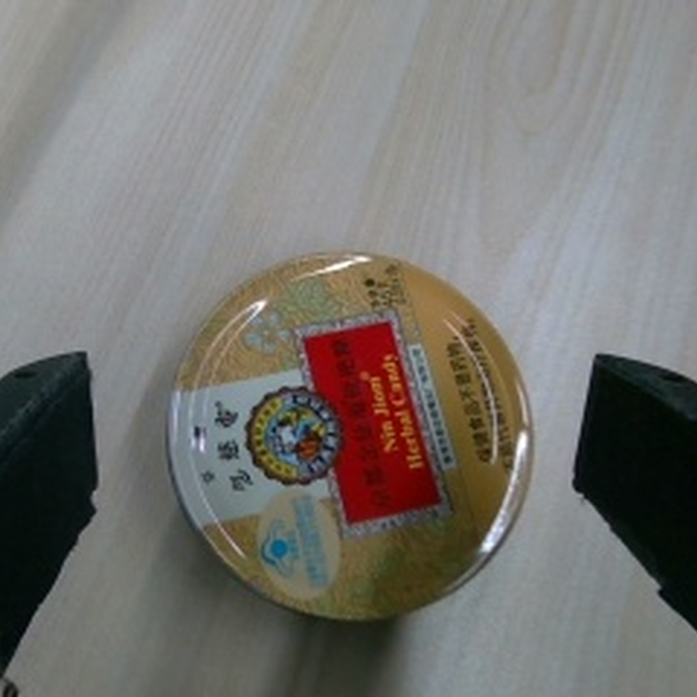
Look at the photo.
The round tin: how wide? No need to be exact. 7 centimetres
